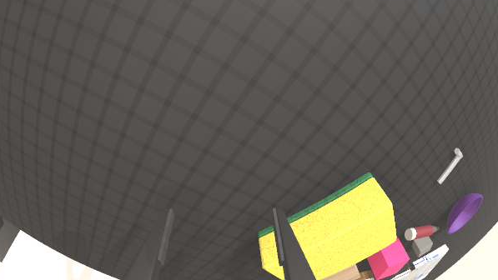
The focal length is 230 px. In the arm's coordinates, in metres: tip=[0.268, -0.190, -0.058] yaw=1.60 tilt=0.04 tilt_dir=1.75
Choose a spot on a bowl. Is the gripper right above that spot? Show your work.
Bowl: at (466, 213)
Where the gripper would land: (222, 178)
Gap right in the picture ≈ 0.382 m
Gap up in the picture ≈ -0.112 m
Picture right, in the arm's axes = (cos(yaw), sin(yaw)) = (cos(1.60), sin(1.60)) = (-0.029, 1.000)
Picture up, in the arm's axes = (-sin(yaw), cos(yaw)) = (-1.000, -0.029)
Move = gap right * picture right + gap up * picture up = 0.382 * (-0.029, 1.000) + (-0.112) * (-1.000, -0.029) = (0.101, 0.385) m
New position = tip + move = (0.268, -0.190) + (0.101, 0.385) = (0.369, 0.195) m
Length of the move = sqrt(0.101^2 + 0.385^2) = 0.398 m
Lined up (within 0.02 m)? 0.398 >= 0.02, so no
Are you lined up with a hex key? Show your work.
Hex key: at (450, 166)
Where the gripper would land: (222, 178)
Gap right in the picture ≈ 0.245 m
Gap up in the picture ≈ -0.008 m (as if seen from straight overhead; perspective puts the point's pixel above the landing spot)
Picture right, in the arm's axes = (cos(yaw), sin(yaw)) = (cos(1.60), sin(1.60)) = (-0.029, 1.000)
Picture up, in the arm's axes = (-sin(yaw), cos(yaw)) = (-1.000, -0.029)
Move = gap right * picture right + gap up * picture up = 0.245 * (-0.029, 1.000) + (-0.008) * (-1.000, -0.029) = (0.001, 0.245) m
New position = tip + move = (0.268, -0.190) + (0.001, 0.245) = (0.269, 0.055) m
Length of the move = sqrt(0.001^2 + 0.245^2) = 0.245 m
Lined up (within 0.02 m)? 0.245 >= 0.02, so no
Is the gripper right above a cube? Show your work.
Cube: at (388, 260)
Where the gripper would land: (222, 178)
Gap right in the picture ≈ 0.195 m
Gap up in the picture ≈ -0.131 m
Picture right, in the arm's axes = (cos(yaw), sin(yaw)) = (cos(1.60), sin(1.60)) = (-0.029, 1.000)
Picture up, in the arm's axes = (-sin(yaw), cos(yaw)) = (-1.000, -0.029)
Move = gap right * picture right + gap up * picture up = 0.195 * (-0.029, 1.000) + (-0.131) * (-1.000, -0.029) = (0.125, 0.199) m
New position = tip + move = (0.268, -0.190) + (0.125, 0.199) = (0.393, 0.009) m
Length of the move = sqrt(0.125^2 + 0.199^2) = 0.235 m
Lined up (within 0.02 m)? 0.235 >= 0.02, so no
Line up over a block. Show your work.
Block: at (422, 245)
Where the gripper would land: (222, 178)
Gap right in the picture ≈ 0.284 m
Gap up in the picture ≈ -0.148 m
Picture right, in the arm's axes = (cos(yaw), sin(yaw)) = (cos(1.60), sin(1.60)) = (-0.029, 1.000)
Picture up, in the arm's axes = (-sin(yaw), cos(yaw)) = (-1.000, -0.029)
Move = gap right * picture right + gap up * picture up = 0.284 * (-0.029, 1.000) + (-0.148) * (-1.000, -0.029) = (0.140, 0.288) m
New position = tip + move = (0.268, -0.190) + (0.140, 0.288) = (0.408, 0.098) m
Length of the move = sqrt(0.140^2 + 0.288^2) = 0.320 m
Lined up before moving (within 0.02 m)? 0.320 >= 0.02, so no
